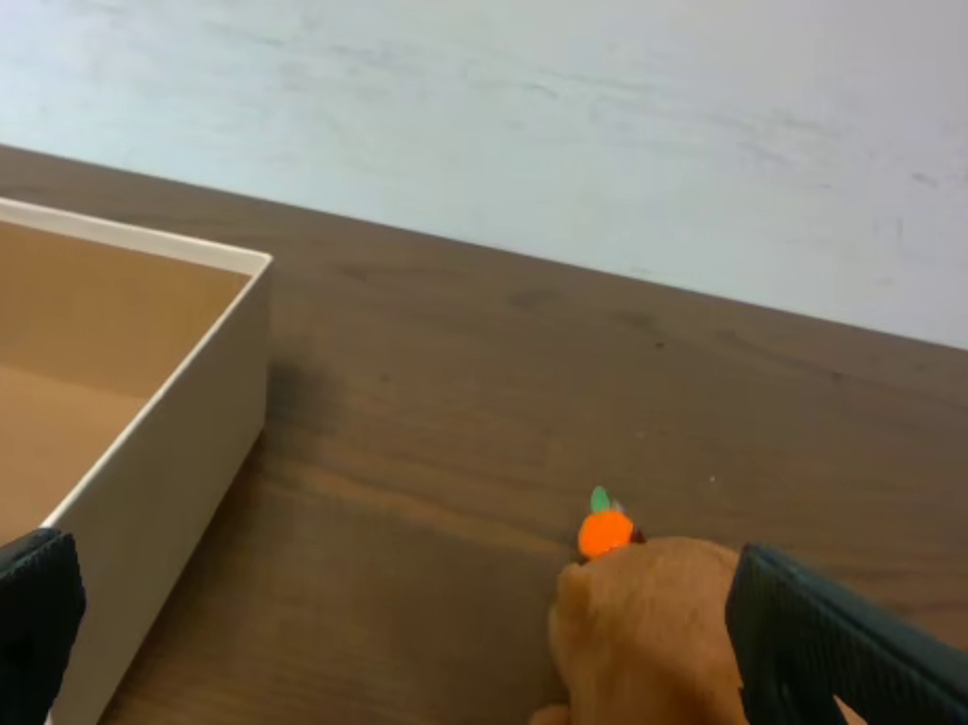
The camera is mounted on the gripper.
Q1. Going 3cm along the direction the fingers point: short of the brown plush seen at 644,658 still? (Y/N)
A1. Y

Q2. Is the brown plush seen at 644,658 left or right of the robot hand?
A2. right

